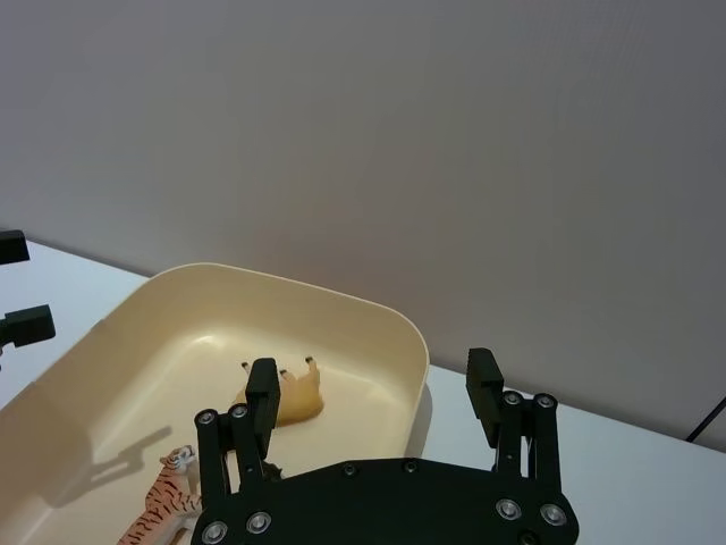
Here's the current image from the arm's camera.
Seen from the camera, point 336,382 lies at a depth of 385 millimeters.
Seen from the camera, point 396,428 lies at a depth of 350 millimeters.
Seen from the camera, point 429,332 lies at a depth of 381 millimeters.
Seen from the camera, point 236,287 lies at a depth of 395 millimeters.
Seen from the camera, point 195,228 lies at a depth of 415 millimeters.
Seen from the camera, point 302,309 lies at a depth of 380 millimeters.
